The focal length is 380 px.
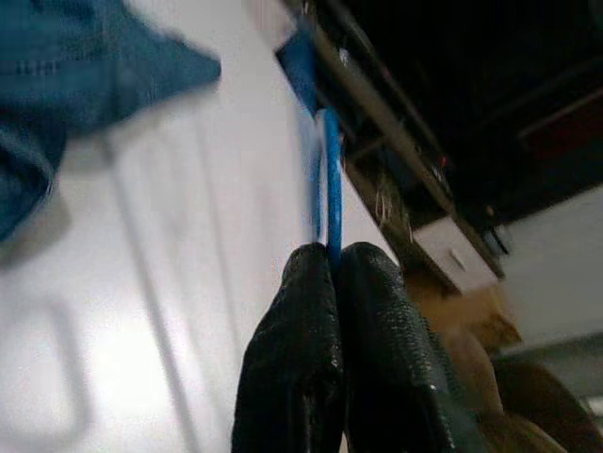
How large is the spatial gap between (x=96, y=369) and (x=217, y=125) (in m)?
0.271

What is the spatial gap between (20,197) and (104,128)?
0.111 metres

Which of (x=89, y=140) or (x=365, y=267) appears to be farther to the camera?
(x=89, y=140)

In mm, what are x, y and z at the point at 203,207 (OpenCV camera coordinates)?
(-85, -13, 323)

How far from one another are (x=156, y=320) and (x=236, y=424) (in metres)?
0.199

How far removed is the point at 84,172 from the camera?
248 mm

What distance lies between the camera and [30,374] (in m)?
0.177

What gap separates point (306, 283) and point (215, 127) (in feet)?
1.158

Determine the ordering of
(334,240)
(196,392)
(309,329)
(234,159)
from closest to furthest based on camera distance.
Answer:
(309,329) → (334,240) → (196,392) → (234,159)

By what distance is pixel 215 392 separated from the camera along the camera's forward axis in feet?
0.810

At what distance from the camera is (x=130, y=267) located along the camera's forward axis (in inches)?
9.56

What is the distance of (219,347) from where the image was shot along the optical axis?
0.266m

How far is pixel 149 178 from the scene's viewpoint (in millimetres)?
290

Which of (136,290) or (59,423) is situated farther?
(136,290)

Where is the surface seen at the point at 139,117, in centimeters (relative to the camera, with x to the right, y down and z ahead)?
(-13.5, -8.8, 31.4)

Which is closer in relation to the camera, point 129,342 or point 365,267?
point 365,267

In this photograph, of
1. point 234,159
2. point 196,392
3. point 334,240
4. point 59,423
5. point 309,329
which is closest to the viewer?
point 309,329

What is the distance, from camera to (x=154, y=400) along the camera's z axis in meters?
0.215

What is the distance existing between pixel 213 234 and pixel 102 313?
0.385ft

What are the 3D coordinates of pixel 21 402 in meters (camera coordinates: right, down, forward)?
(-0.127, 0.081, 0.170)

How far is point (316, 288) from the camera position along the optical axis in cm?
7.1

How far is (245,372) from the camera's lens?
2.51 inches

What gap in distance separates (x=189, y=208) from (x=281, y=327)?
263mm
